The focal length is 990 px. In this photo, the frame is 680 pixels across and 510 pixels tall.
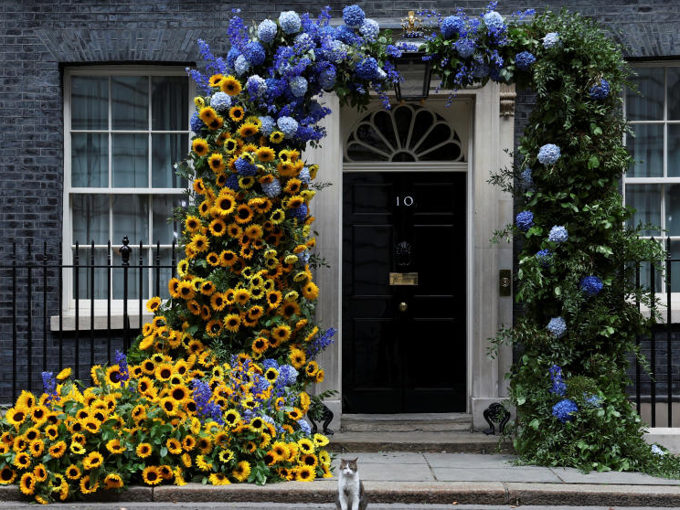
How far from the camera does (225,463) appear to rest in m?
6.87

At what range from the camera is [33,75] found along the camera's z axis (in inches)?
366

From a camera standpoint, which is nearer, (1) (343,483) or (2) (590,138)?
(1) (343,483)

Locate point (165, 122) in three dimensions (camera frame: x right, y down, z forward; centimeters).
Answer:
(-169, -128, 958)

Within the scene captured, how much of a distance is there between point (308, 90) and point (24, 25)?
10.5ft

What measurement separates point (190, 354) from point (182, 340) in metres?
0.13

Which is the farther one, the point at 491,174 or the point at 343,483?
the point at 491,174

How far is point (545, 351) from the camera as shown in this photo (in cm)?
786

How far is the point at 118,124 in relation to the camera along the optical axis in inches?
377

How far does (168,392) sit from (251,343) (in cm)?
91

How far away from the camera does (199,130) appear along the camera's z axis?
25.8 ft

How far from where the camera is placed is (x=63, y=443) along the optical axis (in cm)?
662

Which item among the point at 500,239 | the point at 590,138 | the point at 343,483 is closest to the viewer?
the point at 343,483

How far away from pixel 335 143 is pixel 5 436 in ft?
12.9

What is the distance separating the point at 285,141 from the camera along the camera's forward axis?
25.7 ft

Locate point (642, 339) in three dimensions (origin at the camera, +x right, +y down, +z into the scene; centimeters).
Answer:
(283, 79, 919)

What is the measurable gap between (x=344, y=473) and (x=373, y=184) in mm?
3914

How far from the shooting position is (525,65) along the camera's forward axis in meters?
7.72

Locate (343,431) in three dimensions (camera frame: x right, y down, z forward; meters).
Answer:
(0.03, 1.62, 9.03)

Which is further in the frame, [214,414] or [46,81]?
[46,81]

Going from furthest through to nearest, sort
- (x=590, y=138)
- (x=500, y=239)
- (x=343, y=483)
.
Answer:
(x=500, y=239), (x=590, y=138), (x=343, y=483)

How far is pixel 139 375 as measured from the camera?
750cm

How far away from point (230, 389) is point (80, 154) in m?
3.55
